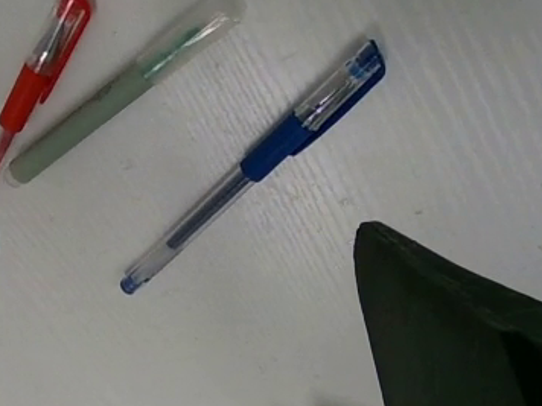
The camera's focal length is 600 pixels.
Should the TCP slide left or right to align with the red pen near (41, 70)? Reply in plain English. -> Relative to the end effector, the red pen near (41, 70) falls on the left.
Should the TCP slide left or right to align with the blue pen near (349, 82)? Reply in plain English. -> Relative to the end effector, the blue pen near (349, 82) falls on the right.
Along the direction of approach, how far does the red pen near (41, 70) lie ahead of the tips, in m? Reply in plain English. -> Ignoring sideways offset, the red pen near (41, 70) is ahead of the fingertips along the gripper's axis by 0.085 m.
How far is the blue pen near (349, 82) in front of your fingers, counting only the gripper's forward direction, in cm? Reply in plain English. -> Depth-wise, along the approach, the blue pen near (349, 82) lies in front of the fingers by 6.5 cm.
